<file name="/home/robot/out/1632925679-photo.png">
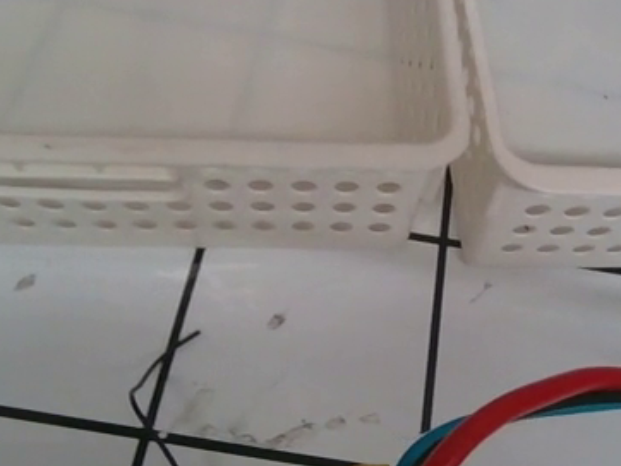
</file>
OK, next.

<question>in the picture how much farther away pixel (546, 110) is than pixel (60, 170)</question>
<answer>10.8 centimetres</answer>
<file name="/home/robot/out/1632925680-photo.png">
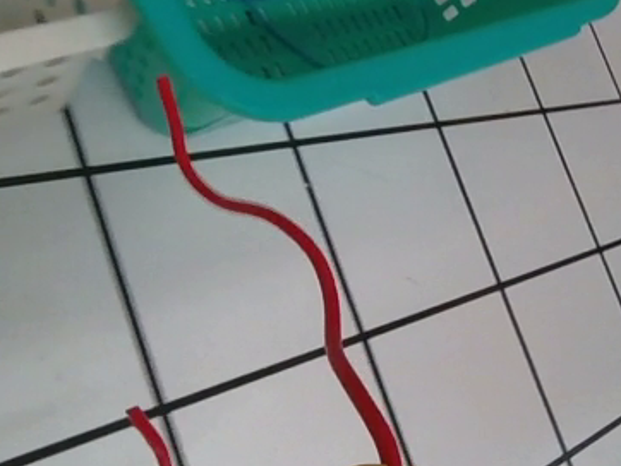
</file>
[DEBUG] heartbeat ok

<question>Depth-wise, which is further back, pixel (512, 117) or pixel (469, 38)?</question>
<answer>pixel (512, 117)</answer>
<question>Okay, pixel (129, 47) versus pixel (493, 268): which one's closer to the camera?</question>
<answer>pixel (129, 47)</answer>
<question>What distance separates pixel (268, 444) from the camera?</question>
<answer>28.0 centimetres</answer>
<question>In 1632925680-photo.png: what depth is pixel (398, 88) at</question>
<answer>23.6 centimetres</answer>
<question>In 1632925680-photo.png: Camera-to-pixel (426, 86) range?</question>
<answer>24.6 centimetres</answer>
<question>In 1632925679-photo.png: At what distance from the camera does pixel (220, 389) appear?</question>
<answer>25.4 centimetres</answer>
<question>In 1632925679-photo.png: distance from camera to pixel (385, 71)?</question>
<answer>33.2 centimetres</answer>
